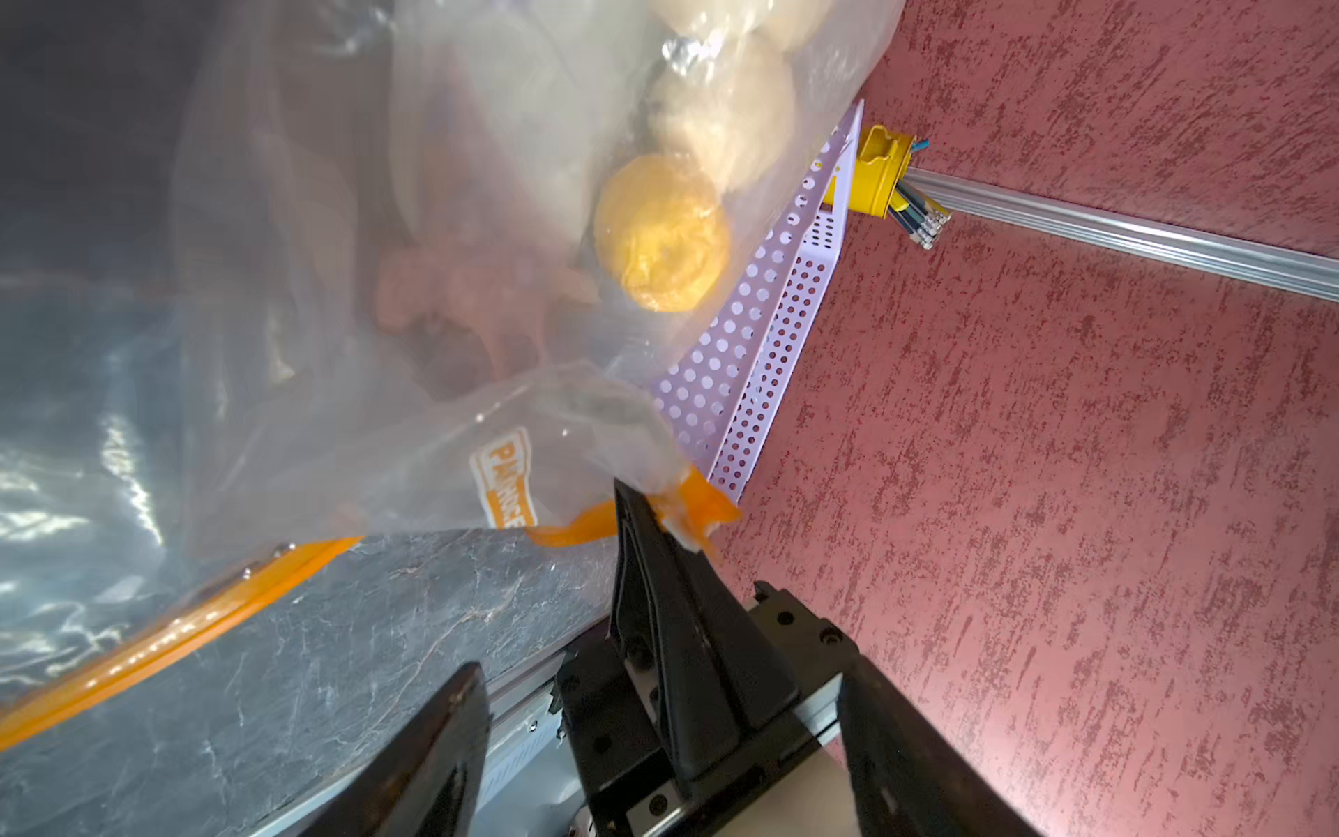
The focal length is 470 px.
1. With the gripper opened to 10 cm, will the yellow fruit @ column 662, row 228 fit between the fingers?
(A) Yes
(B) No
A
2. what is distance of the yellow fruit @ column 662, row 228 to the camera
(A) 13.2 cm
(B) 65.0 cm
(C) 22.5 cm
(D) 38.2 cm
C
